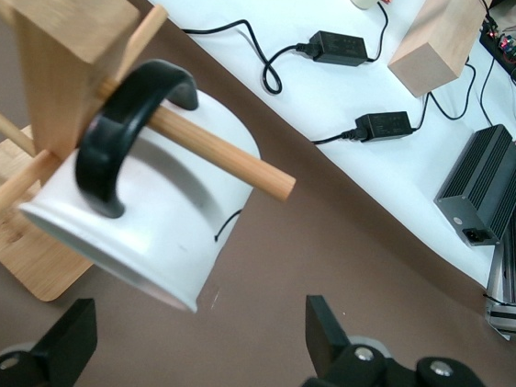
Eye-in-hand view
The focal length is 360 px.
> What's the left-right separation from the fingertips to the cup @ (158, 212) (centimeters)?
Left by 1.6 centimetres.
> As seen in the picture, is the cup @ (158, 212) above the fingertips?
Yes.
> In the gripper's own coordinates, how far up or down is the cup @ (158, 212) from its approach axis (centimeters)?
Up by 4.7 centimetres.
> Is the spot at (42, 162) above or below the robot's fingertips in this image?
Above.
